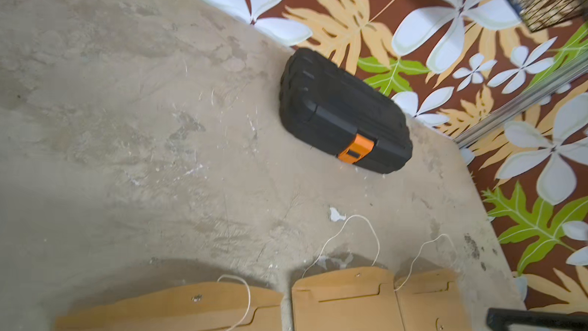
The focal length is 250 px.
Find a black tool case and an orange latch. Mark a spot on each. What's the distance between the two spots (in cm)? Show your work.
Black tool case: pixel (335, 112), depth ≈ 34.8 cm
Orange latch: pixel (360, 148), depth ≈ 38.7 cm
Offset in the image plane ≈ 5.8 cm
Depth offset = 38.7 - 34.8 = 3.9 cm
Total distance = √(offset in the image plane² + depth offset²) = √(5.8² + 3.9²) = 7.0 cm
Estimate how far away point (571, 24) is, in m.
0.53
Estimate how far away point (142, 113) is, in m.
0.25
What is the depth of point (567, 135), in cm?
60.3
